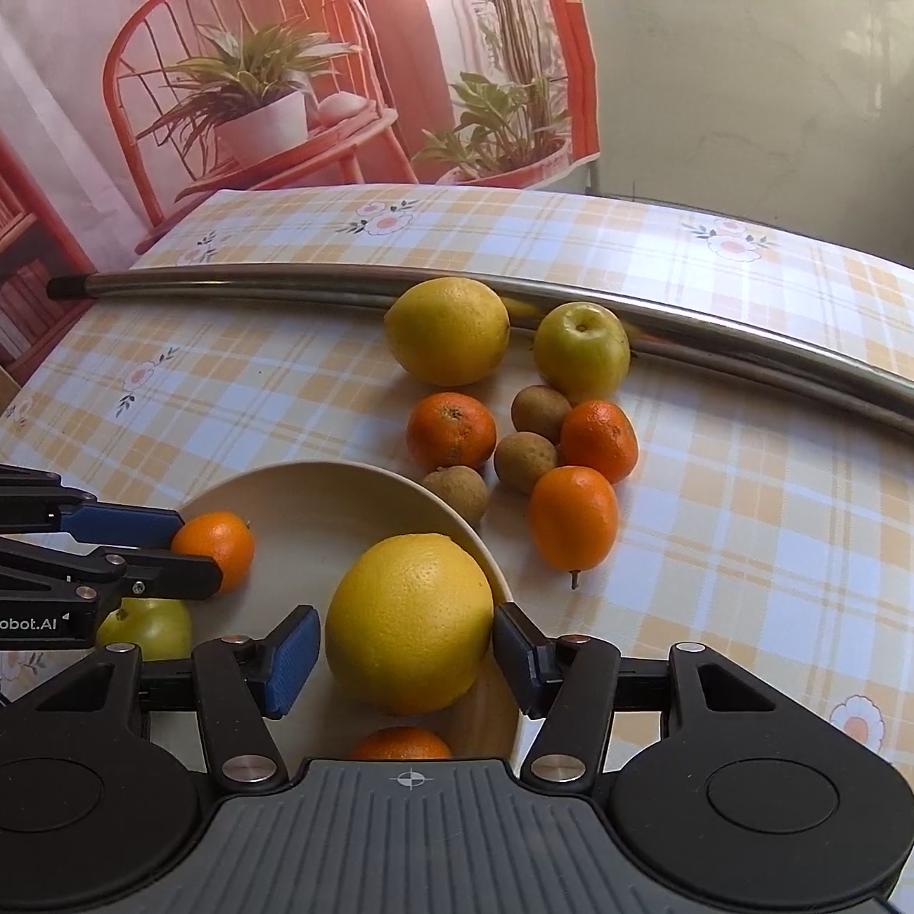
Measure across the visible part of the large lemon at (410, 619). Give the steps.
Actual size ≈ 5.2 cm
Opposite edges: (378, 706), (443, 535)
Size in the image = √((443 - 378)² + (706 - 535)²) = 183 px
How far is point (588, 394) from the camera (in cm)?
22.1
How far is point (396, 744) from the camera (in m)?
0.139
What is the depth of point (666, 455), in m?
0.218
